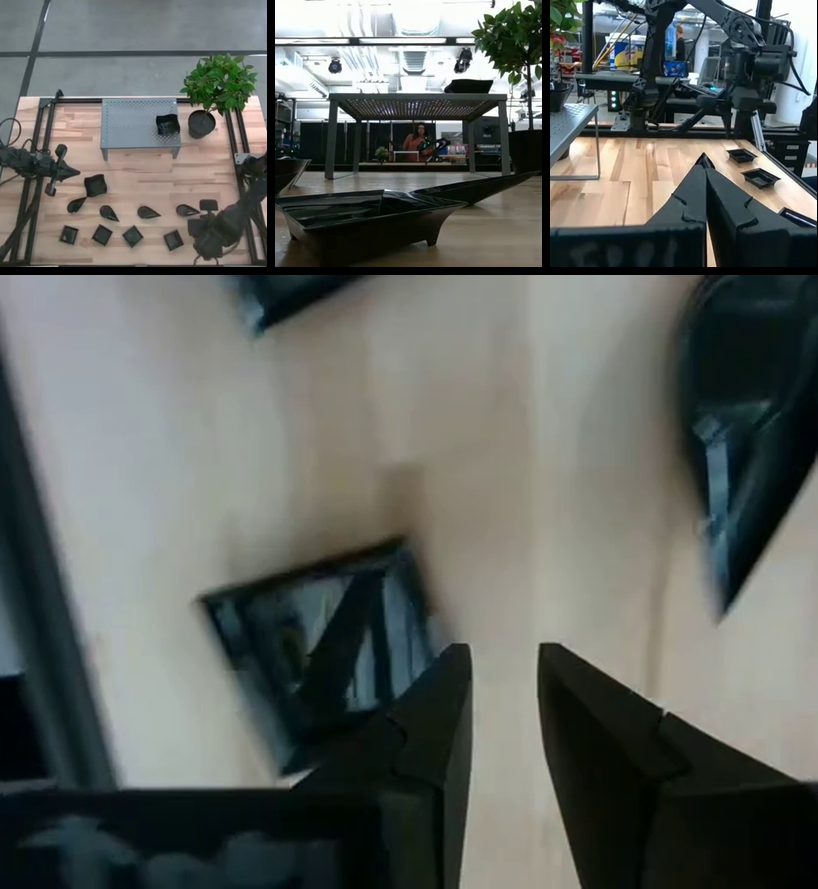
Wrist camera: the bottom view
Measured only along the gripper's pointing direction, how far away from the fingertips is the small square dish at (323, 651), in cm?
Looks like 5.2 cm.
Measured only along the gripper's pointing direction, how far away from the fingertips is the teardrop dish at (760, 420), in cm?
Looks like 5.6 cm.
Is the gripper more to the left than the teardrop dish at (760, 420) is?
yes
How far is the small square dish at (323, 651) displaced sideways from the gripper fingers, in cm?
Approximately 5.3 cm left.
